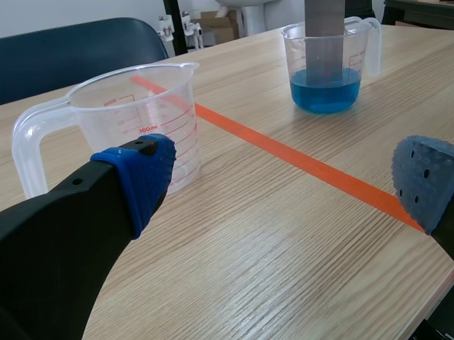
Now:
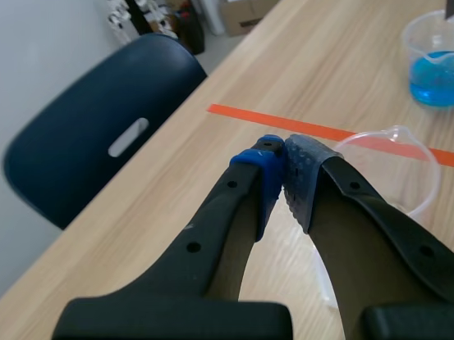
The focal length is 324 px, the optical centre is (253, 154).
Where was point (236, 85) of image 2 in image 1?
hidden
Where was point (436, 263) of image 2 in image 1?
on the gripper
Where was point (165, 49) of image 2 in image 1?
[139, 34]
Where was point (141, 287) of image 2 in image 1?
on the gripper
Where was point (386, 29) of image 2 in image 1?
hidden
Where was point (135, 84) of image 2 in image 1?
[98, 53]
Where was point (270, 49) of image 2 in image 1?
[221, 54]
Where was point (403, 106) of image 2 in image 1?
[280, 106]
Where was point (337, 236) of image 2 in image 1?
on the gripper
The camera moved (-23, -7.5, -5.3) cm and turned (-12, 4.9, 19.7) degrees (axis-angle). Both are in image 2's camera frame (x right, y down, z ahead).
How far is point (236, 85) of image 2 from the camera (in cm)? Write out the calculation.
In image 1: hidden, so can't triangulate
Estimated depth: about 57.6 cm
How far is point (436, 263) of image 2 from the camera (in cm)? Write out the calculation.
In image 1: it moves with the camera, so can't triangulate
Estimated depth: about 6.2 cm
